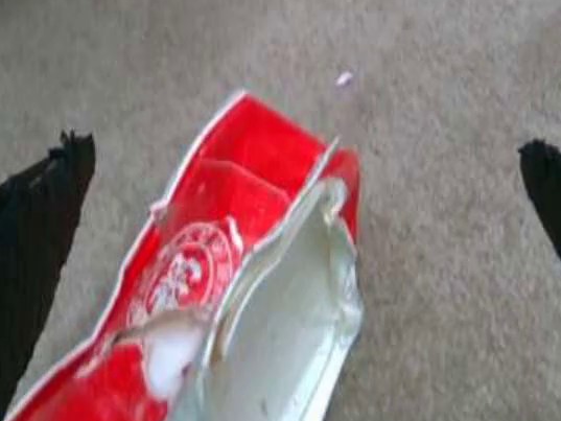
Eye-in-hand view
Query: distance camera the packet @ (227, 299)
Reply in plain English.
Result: Seen from the camera, the packet @ (227, 299) lies at a depth of 12.4 cm.
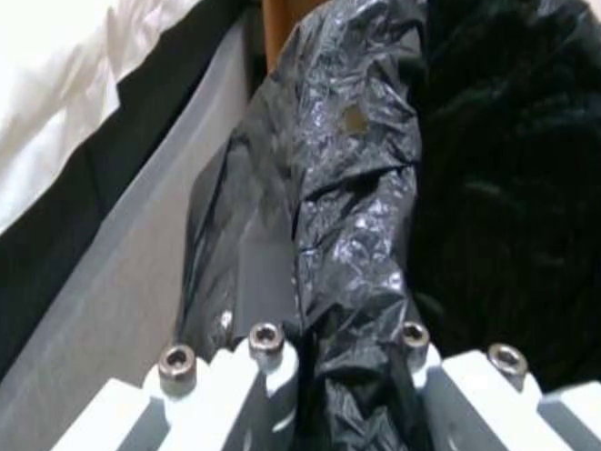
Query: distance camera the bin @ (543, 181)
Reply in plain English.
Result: Seen from the camera, the bin @ (543, 181) lies at a depth of 20.4 cm.
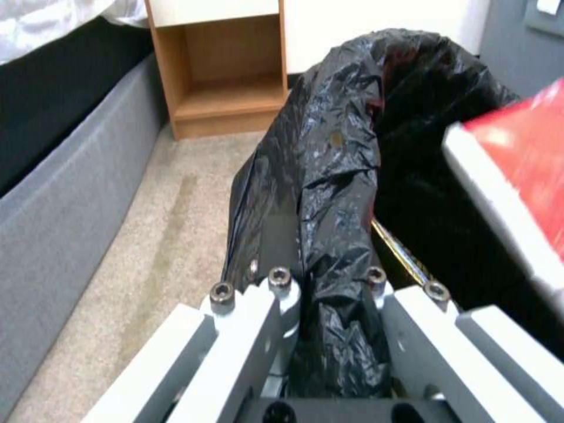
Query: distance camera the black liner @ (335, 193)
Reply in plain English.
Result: Seen from the camera, the black liner @ (335, 193) lies at a depth of 10.7 cm.
